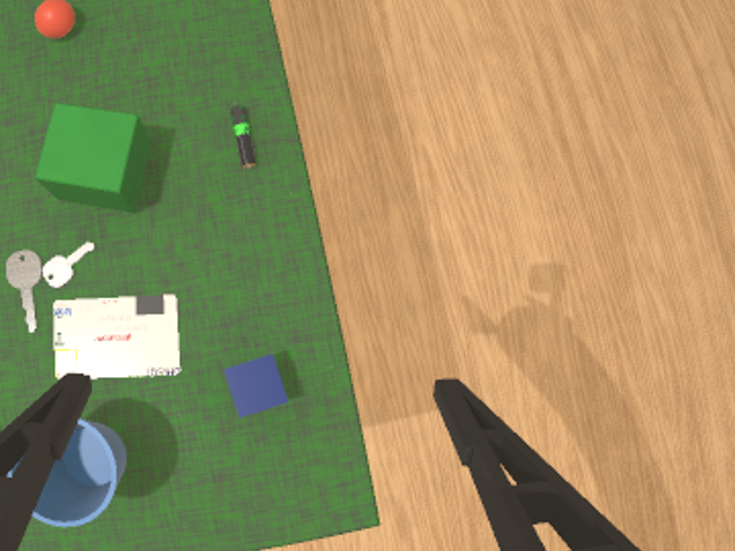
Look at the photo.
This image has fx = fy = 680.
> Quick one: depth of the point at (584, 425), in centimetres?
Maybe 123.6 centimetres.
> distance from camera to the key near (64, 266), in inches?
Depth: 16.8 inches.
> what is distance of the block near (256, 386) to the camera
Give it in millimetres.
Roughly 408 millimetres from the viewpoint.
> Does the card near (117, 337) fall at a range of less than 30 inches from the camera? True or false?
true
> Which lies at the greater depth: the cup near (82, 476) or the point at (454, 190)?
It would be the point at (454, 190).
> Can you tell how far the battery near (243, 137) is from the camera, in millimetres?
The battery near (243, 137) sits about 451 millimetres away.
